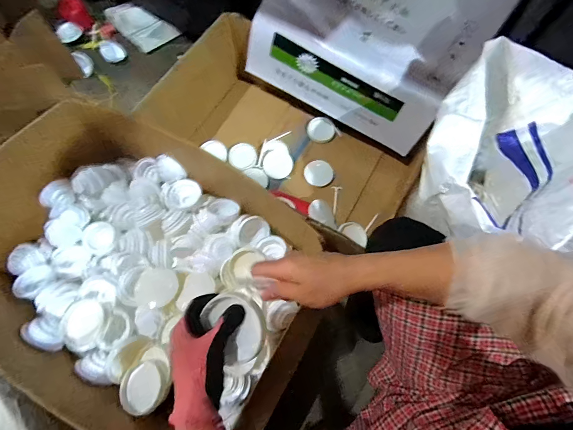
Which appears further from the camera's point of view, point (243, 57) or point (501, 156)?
point (243, 57)

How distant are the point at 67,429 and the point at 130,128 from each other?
2.063 ft

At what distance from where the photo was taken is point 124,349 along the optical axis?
1.933 ft

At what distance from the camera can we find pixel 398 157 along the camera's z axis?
97.2cm

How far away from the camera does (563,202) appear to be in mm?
514

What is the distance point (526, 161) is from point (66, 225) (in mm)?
1092

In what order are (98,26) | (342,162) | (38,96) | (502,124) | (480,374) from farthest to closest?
(98,26) > (38,96) > (342,162) > (502,124) > (480,374)

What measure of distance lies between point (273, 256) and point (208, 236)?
171 mm

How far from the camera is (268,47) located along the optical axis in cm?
89.6

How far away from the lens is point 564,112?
58.6 cm

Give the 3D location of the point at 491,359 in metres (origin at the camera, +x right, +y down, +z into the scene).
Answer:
(0.269, 0.189, 0.401)

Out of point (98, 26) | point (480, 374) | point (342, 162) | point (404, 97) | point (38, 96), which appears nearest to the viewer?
point (480, 374)

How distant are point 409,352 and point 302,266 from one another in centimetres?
23.9

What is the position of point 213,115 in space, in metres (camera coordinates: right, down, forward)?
(-0.237, -0.324, 0.998)

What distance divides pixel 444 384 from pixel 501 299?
0.199 m

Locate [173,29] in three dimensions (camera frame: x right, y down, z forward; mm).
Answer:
(-441, -724, 1193)

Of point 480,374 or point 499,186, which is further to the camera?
point 499,186

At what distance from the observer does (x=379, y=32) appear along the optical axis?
2.636 feet

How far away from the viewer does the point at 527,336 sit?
28.6cm

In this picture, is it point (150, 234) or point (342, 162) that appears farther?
point (342, 162)

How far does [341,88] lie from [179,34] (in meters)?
0.748

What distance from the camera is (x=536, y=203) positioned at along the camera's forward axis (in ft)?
1.905

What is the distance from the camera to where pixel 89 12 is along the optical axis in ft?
3.988
